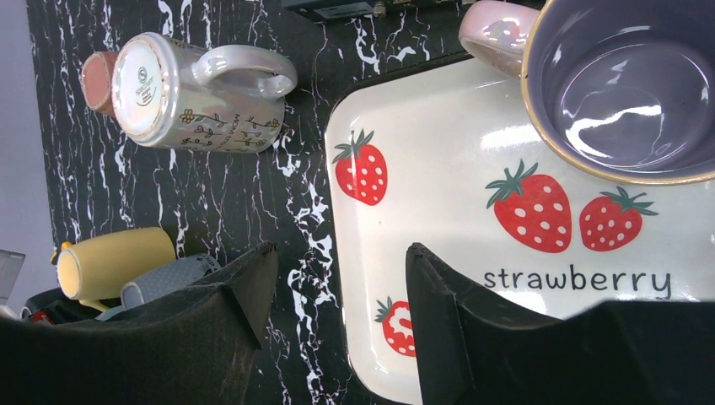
Give me the range from the camera to the purple mug seen at (632, 93). Write numbers in words.
Twenty-one centimetres
Given the spot at pixel (379, 89) and the spot at pixel (255, 283), return the one closer to the camera.
The spot at pixel (255, 283)
Using depth, how far is the purple mug seen at (632, 93) from the spot at pixel (81, 259)? Write numbers in words.
Fifty-one centimetres
Relative to the camera, is the spot at pixel (100, 387) farther off than the spot at pixel (81, 259)? Write 1 for yes and 0 for no.
0
